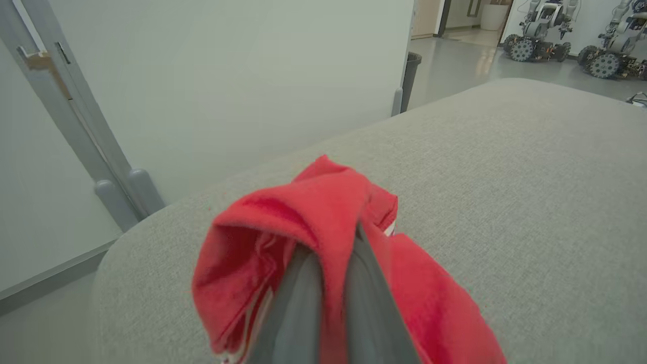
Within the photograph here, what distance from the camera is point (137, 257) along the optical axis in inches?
9.57

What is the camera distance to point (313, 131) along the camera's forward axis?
2.755 ft

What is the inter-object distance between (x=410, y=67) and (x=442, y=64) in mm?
1722

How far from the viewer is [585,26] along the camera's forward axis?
7.305ft

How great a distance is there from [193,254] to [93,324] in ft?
0.344

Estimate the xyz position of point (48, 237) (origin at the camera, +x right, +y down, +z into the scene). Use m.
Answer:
(-0.586, 0.120, 0.502)

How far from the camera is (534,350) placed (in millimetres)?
156

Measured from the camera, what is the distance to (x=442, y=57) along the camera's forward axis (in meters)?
2.689

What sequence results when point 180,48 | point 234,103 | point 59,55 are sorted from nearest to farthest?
point 59,55
point 180,48
point 234,103

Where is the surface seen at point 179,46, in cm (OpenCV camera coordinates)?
(-29.4, -27.8, 49.9)

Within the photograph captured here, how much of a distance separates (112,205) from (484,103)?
0.842 metres

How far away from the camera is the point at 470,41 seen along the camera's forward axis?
11.050ft

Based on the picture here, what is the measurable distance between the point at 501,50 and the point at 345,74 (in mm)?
3277

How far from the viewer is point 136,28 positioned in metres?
0.443

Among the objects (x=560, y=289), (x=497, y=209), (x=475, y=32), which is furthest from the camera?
(x=475, y=32)

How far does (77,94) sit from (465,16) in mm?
4691

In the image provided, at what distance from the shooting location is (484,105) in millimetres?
494

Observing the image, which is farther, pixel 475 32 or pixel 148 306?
pixel 475 32

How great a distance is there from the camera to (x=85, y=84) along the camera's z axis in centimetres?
43.5

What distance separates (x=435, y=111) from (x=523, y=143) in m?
0.156

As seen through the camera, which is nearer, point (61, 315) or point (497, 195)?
point (497, 195)

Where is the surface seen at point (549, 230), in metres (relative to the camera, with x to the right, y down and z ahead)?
(0.222, 0.049, 0.235)

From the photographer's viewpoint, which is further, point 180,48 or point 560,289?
point 180,48
